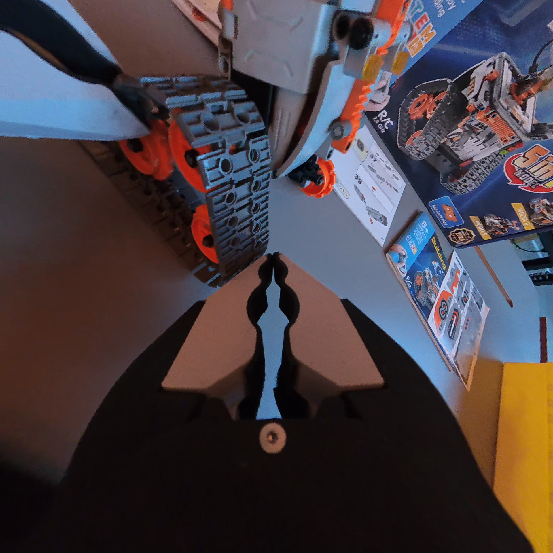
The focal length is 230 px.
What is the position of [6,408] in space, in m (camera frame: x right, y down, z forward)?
(-0.119, 0.058, 0.103)

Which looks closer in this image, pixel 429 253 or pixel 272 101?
pixel 272 101

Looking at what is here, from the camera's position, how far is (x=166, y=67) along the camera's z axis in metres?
0.17

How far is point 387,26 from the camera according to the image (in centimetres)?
8.2

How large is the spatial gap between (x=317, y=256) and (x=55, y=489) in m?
0.21

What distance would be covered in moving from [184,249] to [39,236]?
0.07 metres

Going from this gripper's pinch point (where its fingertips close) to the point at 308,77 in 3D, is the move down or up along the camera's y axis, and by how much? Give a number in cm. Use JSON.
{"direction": "up", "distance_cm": 6.3}

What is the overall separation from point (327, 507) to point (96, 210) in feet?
0.54

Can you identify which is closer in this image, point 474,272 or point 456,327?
point 456,327

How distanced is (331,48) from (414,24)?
0.798 ft

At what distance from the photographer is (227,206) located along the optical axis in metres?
0.10

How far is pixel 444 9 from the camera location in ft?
0.69

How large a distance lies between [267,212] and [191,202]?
6.4 centimetres

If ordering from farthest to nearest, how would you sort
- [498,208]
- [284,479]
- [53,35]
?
[498,208] > [53,35] > [284,479]

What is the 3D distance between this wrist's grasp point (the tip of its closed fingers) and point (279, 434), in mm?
112

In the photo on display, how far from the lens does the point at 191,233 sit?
151mm

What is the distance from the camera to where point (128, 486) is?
43mm

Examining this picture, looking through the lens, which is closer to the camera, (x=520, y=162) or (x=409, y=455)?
(x=409, y=455)

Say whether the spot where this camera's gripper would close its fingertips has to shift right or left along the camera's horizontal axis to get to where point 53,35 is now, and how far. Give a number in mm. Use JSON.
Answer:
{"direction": "left", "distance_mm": 73}

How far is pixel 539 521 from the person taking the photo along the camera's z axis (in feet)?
0.85

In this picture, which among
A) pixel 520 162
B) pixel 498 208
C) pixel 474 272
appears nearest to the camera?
pixel 520 162

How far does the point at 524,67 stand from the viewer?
0.692 feet

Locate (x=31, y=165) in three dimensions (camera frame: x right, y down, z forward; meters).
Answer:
(-0.128, -0.058, 0.121)

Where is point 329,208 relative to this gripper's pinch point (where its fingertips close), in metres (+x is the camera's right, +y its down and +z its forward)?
(0.056, -0.056, 0.083)

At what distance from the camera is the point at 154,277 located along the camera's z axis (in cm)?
14.3

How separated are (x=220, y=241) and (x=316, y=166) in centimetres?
8.0

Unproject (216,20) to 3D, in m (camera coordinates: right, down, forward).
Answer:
(-0.048, -0.204, 0.185)
